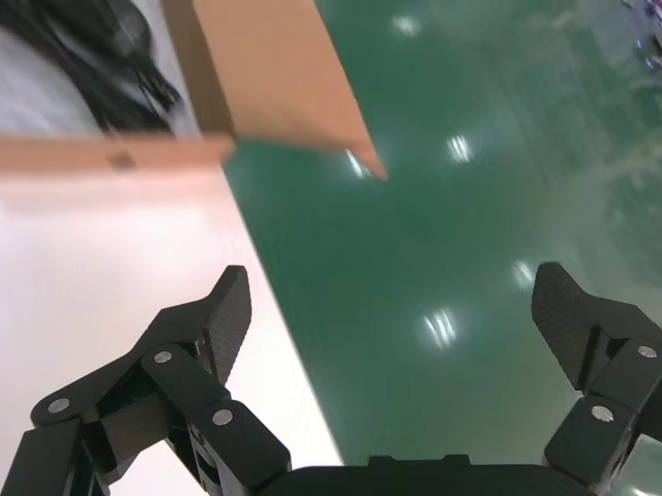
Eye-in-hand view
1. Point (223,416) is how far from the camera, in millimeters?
83
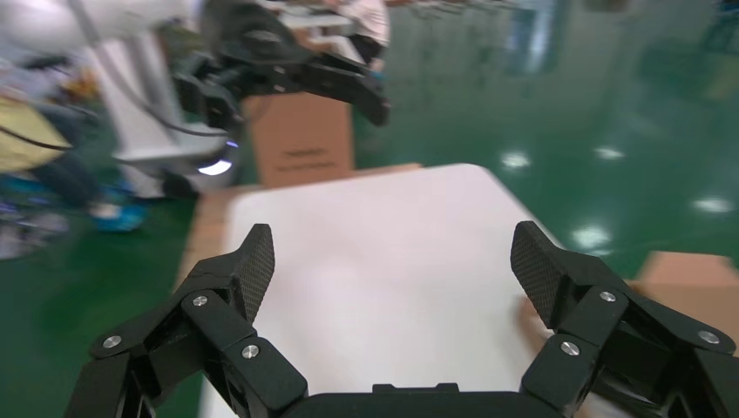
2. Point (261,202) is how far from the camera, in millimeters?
747
